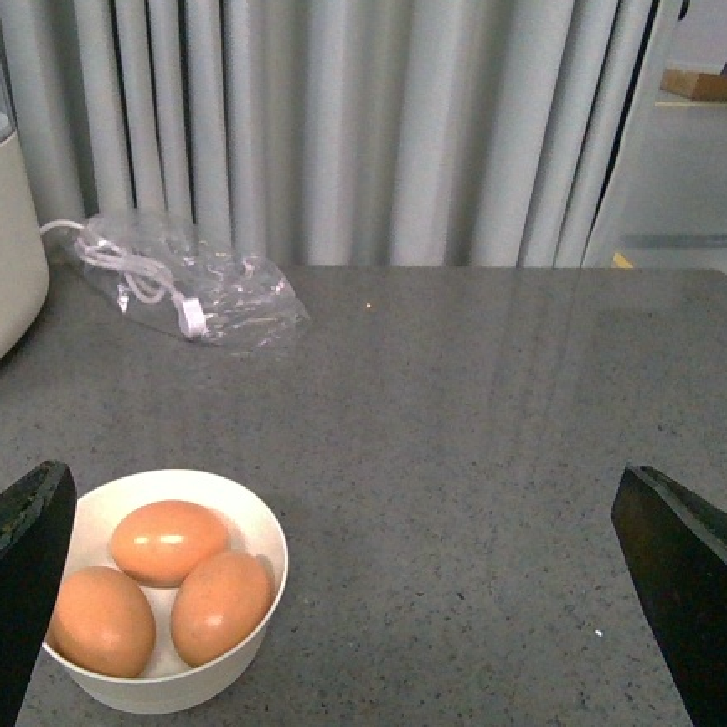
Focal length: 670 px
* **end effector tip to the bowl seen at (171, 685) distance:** 20 cm
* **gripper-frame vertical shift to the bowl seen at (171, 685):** 18 cm down
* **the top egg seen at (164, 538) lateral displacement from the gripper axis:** 6 cm to the left
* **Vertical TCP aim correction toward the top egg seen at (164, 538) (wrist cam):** down
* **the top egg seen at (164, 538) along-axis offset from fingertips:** 15 cm
